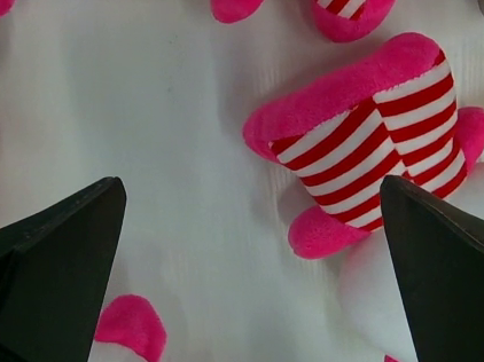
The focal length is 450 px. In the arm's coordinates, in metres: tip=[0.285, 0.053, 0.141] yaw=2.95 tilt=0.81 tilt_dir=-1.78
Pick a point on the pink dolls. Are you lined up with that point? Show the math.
Pink dolls: pixel (380, 136)
Spot straight below the gripper: (249, 149)
Offset right in the picture ≈ 0.056 m
Offset up in the picture ≈ 0.014 m
Picture right, in the arm's axes = (cos(yaw), sin(yaw)) = (cos(2.95), sin(2.95)) = (-0.982, 0.190)
Picture up, in the arm's axes = (-sin(yaw), cos(yaw)) = (-0.190, -0.982)
Move = offset right × picture right + offset up × picture up = 0.056 × (-0.982, 0.190) + 0.014 × (-0.190, -0.982) = (-0.058, -0.003) m
Goal = tip + move = (0.285, 0.053) + (-0.058, -0.003) = (0.227, 0.050) m
Distance to move = √((-0.058)² + (-0.003)²) = 0.058 m
Lined up (within 0.02 m)? 0.058 ≥ 0.02, so no
